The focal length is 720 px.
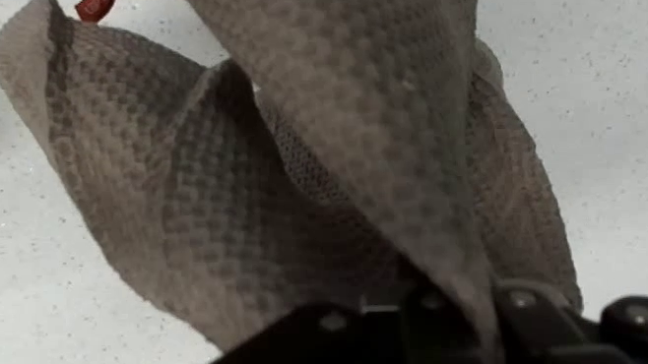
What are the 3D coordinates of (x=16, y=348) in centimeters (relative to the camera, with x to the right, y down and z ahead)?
(-21.3, 11.5, 49.0)

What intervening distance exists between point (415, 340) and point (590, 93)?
0.450 m

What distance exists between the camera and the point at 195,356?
529 mm

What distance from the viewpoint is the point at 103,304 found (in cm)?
49.1

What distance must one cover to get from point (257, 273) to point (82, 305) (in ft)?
1.246

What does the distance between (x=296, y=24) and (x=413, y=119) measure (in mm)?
29

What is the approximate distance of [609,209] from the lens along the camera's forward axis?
564mm

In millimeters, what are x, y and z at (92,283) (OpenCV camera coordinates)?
(-157, 69, 482)

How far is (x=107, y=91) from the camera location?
16.5cm

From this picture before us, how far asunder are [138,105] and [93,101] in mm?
11

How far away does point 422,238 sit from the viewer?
0.129m

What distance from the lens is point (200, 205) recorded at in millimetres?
151

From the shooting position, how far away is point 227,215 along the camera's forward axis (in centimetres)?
15.0

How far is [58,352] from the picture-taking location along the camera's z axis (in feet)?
1.639

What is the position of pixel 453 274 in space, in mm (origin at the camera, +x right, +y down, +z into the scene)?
(23, 16, 126)

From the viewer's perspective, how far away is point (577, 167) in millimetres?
540
